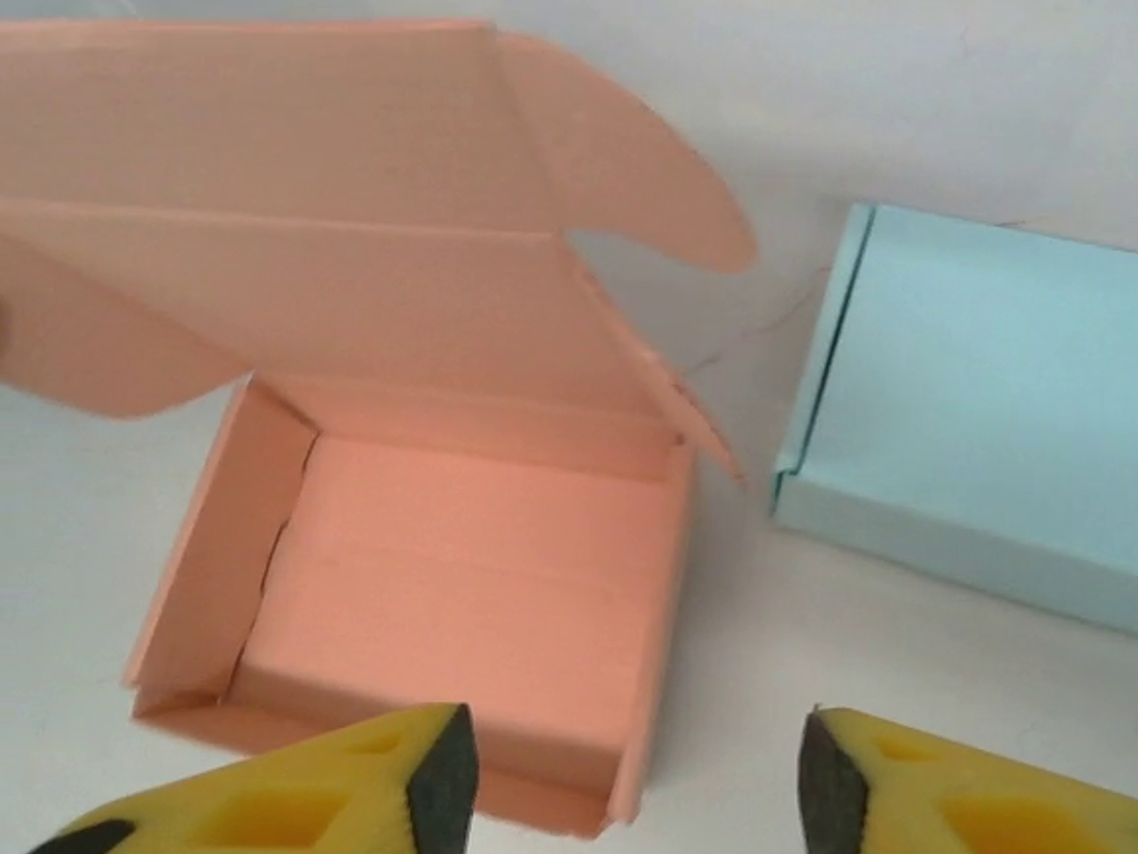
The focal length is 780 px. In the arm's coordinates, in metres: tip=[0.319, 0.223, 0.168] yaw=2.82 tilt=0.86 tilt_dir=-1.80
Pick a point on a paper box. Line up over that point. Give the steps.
Paper box: at (1028, 421)
Spot straight below the gripper: (689, 767)
Error right in the image ≈ 0.099 m
Error up in the image ≈ 0.091 m
Image right, in the arm's axes = (cos(yaw), sin(yaw)) = (cos(2.82), sin(2.82)) = (-0.949, 0.316)
Image up, in the arm's axes = (-sin(yaw), cos(yaw)) = (-0.316, -0.949)
Move = error right × image right + error up × image up = 0.099 × (-0.949, 0.316) + 0.091 × (-0.316, -0.949) = (-0.123, -0.055) m
Target = tip + move = (0.319, 0.223) + (-0.123, -0.055) = (0.196, 0.168) m
Distance to move = √((-0.123)² + (-0.055)²) = 0.135 m
Lined up to begin with (within 0.02 m)? 0.135 ≥ 0.02, so no
